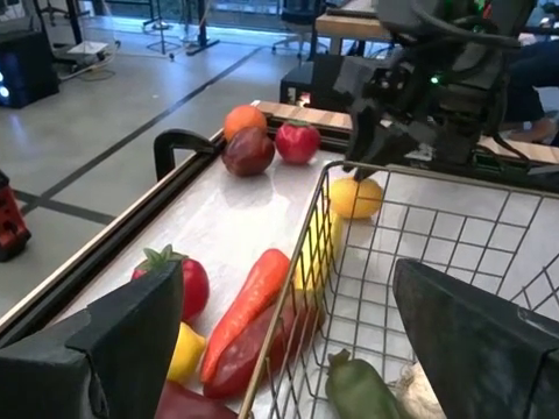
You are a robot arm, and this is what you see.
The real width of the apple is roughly 68 millimeters.
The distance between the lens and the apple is 569 millimeters.
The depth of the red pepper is 338 millimeters.
